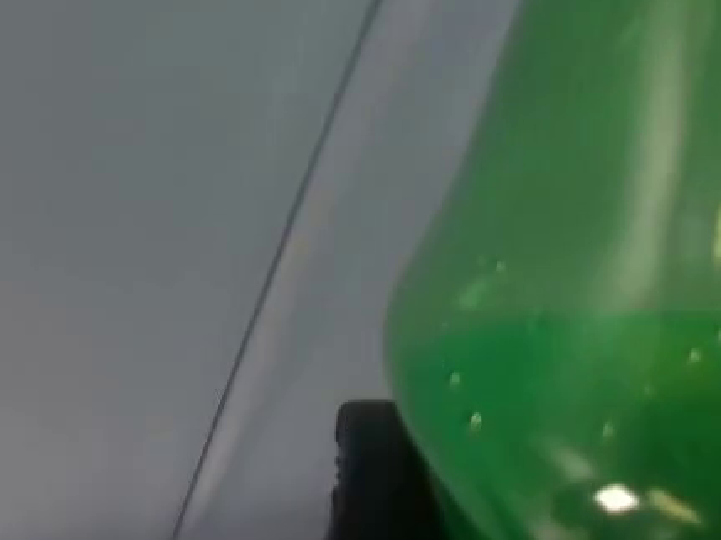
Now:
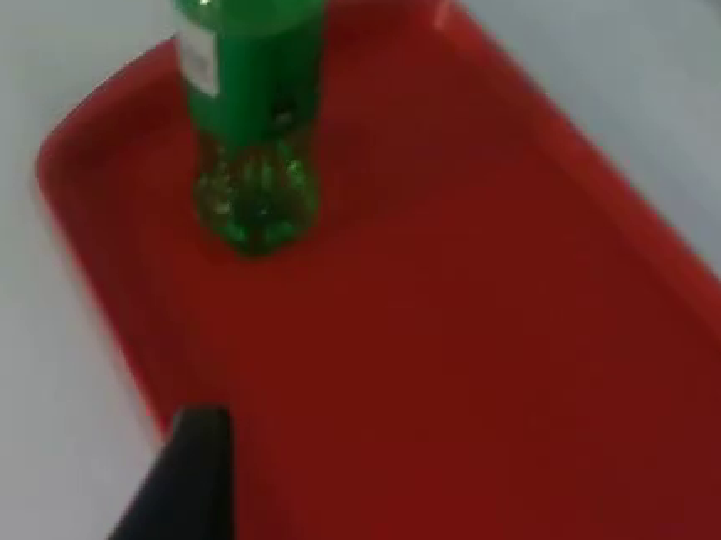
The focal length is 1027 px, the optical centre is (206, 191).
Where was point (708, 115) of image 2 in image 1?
out of view
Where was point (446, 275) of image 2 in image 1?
out of view
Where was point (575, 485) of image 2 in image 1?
out of view
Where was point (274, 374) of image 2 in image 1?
out of view
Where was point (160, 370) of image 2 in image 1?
out of view
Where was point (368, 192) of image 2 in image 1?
out of view
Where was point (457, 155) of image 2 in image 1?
out of view
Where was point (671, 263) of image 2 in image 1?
out of view
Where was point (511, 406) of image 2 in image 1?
out of view
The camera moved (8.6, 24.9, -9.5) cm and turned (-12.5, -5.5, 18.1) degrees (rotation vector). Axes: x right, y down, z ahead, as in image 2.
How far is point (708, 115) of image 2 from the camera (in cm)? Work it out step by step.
In image 1: out of view, so can't triangulate
Depth ≈ 55.2 cm
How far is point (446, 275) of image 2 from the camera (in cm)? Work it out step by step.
In image 1: out of view, so can't triangulate
Depth ≈ 50.0 cm
